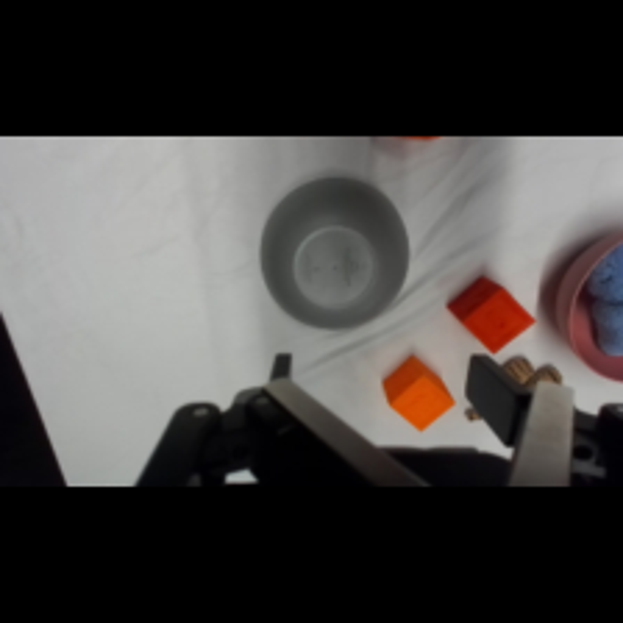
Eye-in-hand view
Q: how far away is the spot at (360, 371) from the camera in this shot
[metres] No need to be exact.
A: 0.45 meters
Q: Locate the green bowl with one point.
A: not visible
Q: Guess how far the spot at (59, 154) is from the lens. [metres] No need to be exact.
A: 0.37 meters
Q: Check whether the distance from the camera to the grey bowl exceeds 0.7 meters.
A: no
